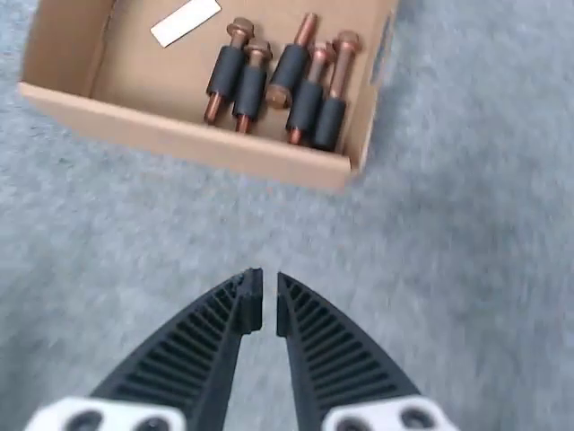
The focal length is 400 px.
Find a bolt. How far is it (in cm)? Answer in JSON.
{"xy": [347, 44], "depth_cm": 28.5}
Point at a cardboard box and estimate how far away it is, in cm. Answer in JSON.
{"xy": [96, 71], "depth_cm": 28.4}
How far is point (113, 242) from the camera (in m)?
0.271
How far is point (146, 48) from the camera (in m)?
0.289
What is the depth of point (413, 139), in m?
0.286
